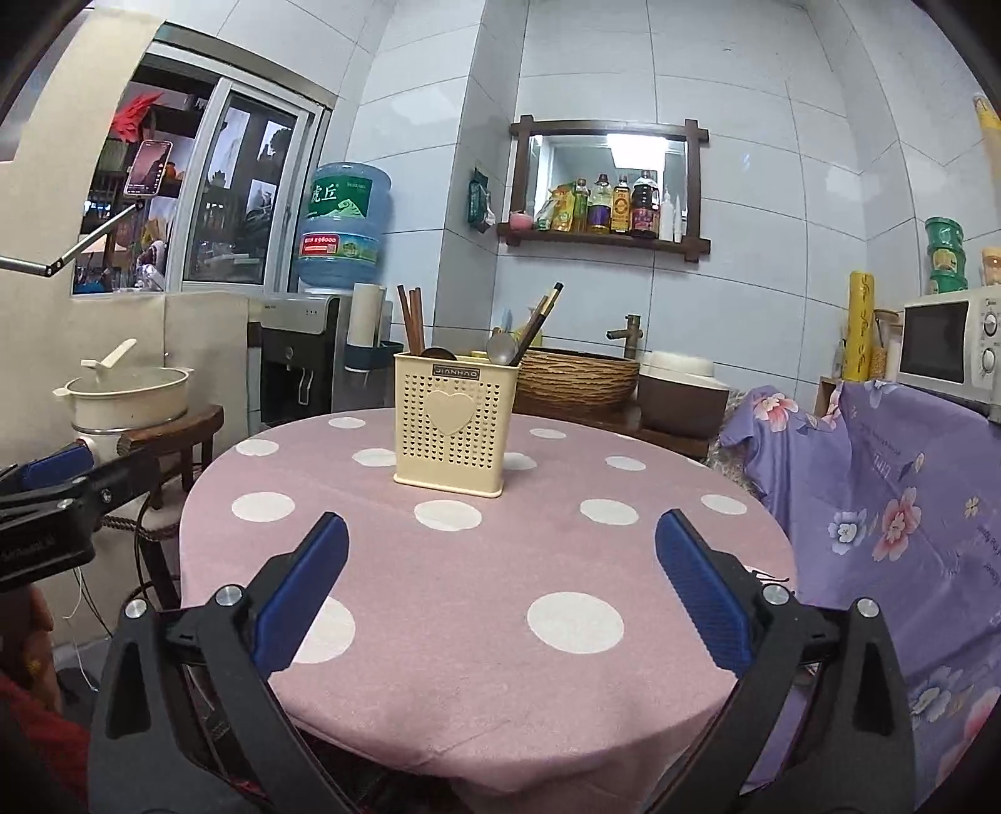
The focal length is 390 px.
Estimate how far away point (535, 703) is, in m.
0.167
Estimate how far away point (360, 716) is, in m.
0.141
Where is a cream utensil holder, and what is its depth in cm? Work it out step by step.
Location: (453, 408)
Edges: (440, 489), (457, 357)
Size in pixels = √((457 − 440)² + (489 − 357)²) = 133 px
True size ≈ 15.8 cm
Distance = focal length × true size ÷ size in pixels = 390 × 15.8 ÷ 133 = 46.3 cm
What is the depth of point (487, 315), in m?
1.430
